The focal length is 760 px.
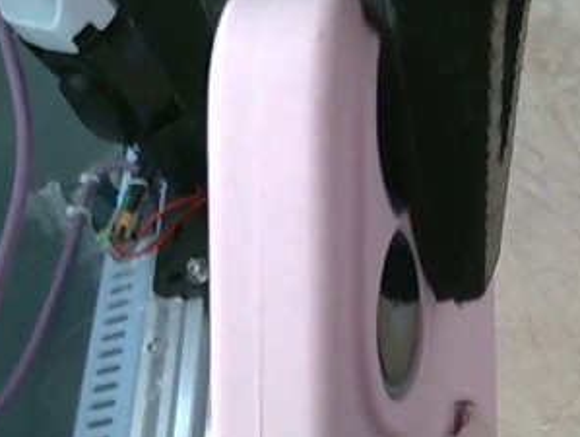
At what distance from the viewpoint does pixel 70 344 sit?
481mm

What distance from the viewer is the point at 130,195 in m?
0.507

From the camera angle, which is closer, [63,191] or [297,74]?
[297,74]

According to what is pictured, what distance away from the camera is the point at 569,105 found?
1.297 ft

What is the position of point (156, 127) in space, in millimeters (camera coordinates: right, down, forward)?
(-75, -51, 443)

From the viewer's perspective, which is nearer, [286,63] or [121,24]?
[286,63]

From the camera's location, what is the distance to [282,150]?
6.1cm

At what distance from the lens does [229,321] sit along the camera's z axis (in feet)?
0.209

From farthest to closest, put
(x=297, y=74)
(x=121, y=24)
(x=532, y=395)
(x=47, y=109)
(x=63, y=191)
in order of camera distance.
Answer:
(x=47, y=109)
(x=63, y=191)
(x=121, y=24)
(x=532, y=395)
(x=297, y=74)

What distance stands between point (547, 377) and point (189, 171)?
0.246m

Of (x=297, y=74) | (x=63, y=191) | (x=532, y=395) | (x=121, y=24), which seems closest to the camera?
(x=297, y=74)

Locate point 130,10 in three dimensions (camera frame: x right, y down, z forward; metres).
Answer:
(-0.014, -0.019, 0.072)

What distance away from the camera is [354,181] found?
0.202ft

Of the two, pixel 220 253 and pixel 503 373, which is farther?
pixel 503 373

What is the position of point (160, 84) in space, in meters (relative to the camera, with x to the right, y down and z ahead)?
(-0.069, -0.071, 0.417)

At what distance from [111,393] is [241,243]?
406mm

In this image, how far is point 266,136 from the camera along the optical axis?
0.061 metres

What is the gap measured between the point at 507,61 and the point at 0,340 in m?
0.508

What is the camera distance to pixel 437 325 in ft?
0.280

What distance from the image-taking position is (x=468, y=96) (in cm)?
6.6

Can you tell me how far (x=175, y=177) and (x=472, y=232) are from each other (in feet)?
1.355

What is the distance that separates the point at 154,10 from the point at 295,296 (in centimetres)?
3.0

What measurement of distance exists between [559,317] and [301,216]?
30.5 centimetres
